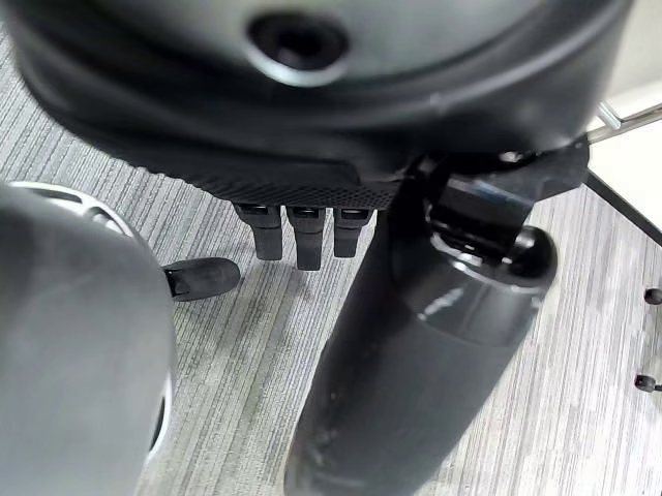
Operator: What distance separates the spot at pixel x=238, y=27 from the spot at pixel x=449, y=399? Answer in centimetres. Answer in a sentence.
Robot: In the real scene, the spot at pixel x=238, y=27 and the spot at pixel x=449, y=399 are separated by 7.4 cm, point to point.
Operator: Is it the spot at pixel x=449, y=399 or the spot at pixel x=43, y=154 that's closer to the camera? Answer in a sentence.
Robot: Between the spot at pixel x=449, y=399 and the spot at pixel x=43, y=154, the one that comes first in depth is the spot at pixel x=449, y=399.
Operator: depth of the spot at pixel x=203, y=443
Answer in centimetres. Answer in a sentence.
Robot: The depth of the spot at pixel x=203, y=443 is 54.7 cm.
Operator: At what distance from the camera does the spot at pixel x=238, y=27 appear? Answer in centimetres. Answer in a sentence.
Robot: The spot at pixel x=238, y=27 appears at a camera distance of 4.6 cm.
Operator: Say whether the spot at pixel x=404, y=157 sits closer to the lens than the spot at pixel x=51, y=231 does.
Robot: Yes
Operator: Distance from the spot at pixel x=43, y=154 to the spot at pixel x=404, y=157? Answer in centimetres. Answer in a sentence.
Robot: The straight-line distance between the spot at pixel x=404, y=157 and the spot at pixel x=43, y=154 is 64.5 cm.
